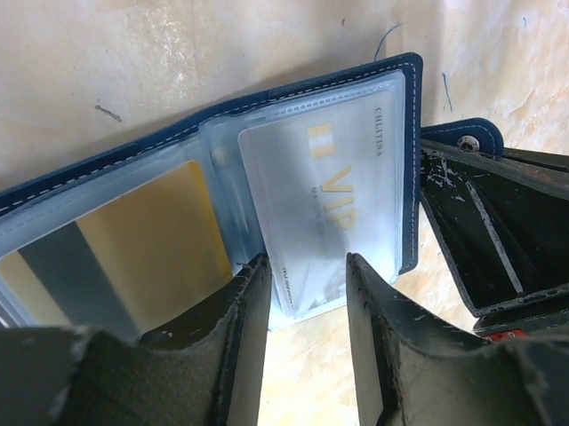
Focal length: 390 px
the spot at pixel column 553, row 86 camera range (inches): 9.7
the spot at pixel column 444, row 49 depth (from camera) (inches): 6.6
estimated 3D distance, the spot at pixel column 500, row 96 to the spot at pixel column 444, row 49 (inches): 2.7
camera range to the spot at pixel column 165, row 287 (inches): 5.1
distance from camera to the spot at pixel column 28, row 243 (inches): 4.0
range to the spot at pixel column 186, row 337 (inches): 2.8
